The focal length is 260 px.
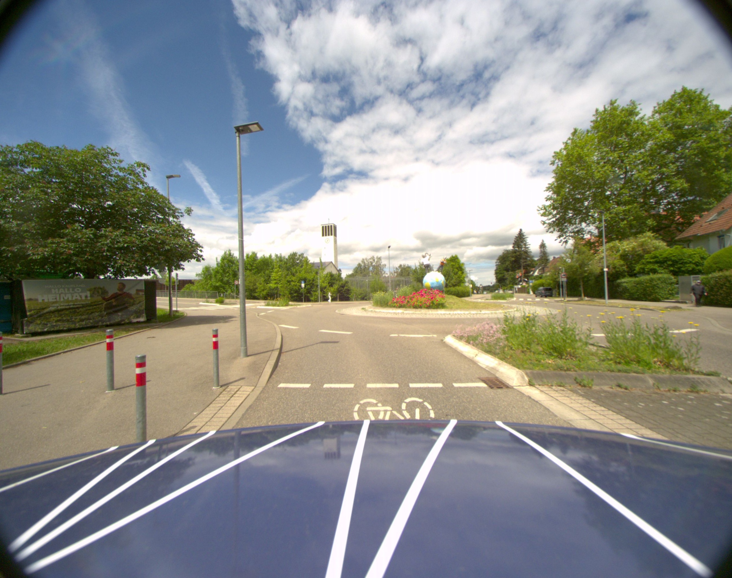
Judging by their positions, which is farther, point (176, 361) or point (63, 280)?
point (63, 280)

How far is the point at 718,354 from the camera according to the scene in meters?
6.06

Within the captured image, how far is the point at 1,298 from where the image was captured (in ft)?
31.1

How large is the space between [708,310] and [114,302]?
105 ft

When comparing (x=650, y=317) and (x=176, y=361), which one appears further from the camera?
(x=650, y=317)

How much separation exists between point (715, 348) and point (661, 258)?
24046 mm

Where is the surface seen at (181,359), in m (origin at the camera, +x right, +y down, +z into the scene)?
(-4.35, 1.58, 6.02)

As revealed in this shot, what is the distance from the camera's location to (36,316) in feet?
29.2

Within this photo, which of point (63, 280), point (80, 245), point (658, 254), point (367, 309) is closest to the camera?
point (80, 245)

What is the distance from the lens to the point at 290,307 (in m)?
26.5

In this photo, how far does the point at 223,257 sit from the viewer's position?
152 feet

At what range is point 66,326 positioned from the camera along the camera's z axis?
9595mm

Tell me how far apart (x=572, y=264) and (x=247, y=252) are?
158ft

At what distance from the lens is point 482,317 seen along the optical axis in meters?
14.6

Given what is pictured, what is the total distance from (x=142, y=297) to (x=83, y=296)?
2000mm

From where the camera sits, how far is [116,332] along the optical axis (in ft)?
33.0

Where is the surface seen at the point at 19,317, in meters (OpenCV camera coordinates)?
(-11.75, 0.88, 8.68)

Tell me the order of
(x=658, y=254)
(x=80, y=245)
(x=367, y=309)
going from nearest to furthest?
1. (x=80, y=245)
2. (x=367, y=309)
3. (x=658, y=254)

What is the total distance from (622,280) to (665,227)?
1247 centimetres

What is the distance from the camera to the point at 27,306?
8.75 meters

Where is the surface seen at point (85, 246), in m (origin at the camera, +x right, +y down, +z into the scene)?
(-10.07, -1.62, 9.17)

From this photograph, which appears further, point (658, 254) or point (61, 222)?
point (658, 254)

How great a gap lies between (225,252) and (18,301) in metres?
41.5
